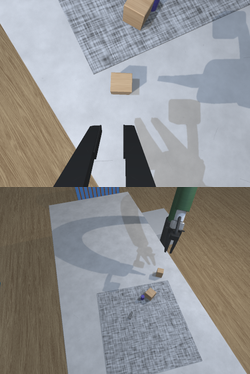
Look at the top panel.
how much do i slide the jaws over and up or down so they're lined up on the cube near column 136, row 12
Answer in millimetres. Digits only. Positive means right and up. Answer: (+33, +107)
What's the hand-relative offset to the cylinder? Answer in millimetres. Digits only. Use signs: + is right and up and forward. Answer: (+72, +124, +211)
For alignment with the block near column 121, row 83, what lateral step should the arm take? Answer in millimetres. Digits only. Use signs: + is right. Answer: +6
If the gripper moves 100 mm in the direction it points, is it still short of the cube near column 136, row 12, or not? Answer yes or no. Answer: Yes.
vertical offset, wrist-cam image, gripper line to the block near column 121, row 83
Answer in millimetres. Digits only. Use signs: + is up. Answer: +3
Distance from the jaw tips to the block near column 121, row 83 along the approach axis? Answer in millimetres. Digits only. Answer: 99
